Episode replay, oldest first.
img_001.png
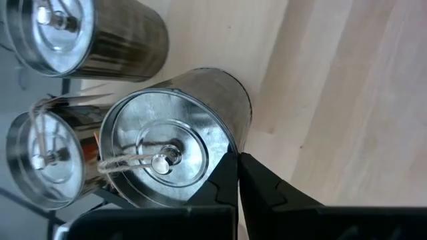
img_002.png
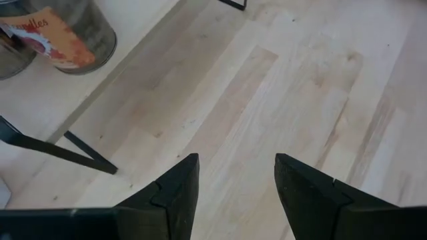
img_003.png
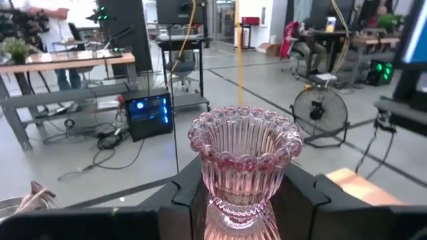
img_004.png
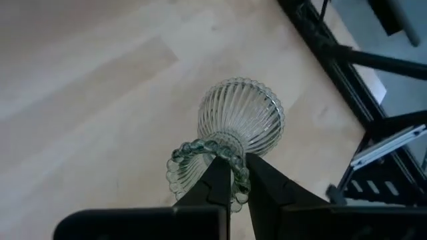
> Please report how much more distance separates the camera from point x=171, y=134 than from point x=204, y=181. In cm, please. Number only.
22.9
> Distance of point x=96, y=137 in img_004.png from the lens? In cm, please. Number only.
26.1
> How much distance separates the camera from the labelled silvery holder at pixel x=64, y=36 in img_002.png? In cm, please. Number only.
18.9
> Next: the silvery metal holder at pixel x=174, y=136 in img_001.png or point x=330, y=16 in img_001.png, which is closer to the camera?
silvery metal holder at pixel x=174, y=136 in img_001.png
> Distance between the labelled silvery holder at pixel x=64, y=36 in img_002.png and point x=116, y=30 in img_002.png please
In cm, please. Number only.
7.5
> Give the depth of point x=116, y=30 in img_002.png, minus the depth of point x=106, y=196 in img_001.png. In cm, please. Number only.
3.9
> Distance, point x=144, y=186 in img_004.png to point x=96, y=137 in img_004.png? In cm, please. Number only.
8.4
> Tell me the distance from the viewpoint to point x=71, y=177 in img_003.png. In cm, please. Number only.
183.7
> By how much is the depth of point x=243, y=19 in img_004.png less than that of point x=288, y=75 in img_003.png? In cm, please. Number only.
439.5
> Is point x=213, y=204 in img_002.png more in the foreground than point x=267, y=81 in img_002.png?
yes
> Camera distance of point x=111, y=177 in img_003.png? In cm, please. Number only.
183.7
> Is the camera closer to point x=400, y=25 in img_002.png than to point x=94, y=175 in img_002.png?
no
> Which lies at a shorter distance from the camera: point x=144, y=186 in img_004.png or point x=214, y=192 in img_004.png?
point x=214, y=192 in img_004.png
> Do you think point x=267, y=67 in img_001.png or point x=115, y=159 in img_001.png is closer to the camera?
point x=115, y=159 in img_001.png
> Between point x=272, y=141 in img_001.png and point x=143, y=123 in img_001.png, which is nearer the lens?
point x=143, y=123 in img_001.png
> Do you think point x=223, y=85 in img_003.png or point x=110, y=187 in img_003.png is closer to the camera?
point x=110, y=187 in img_003.png
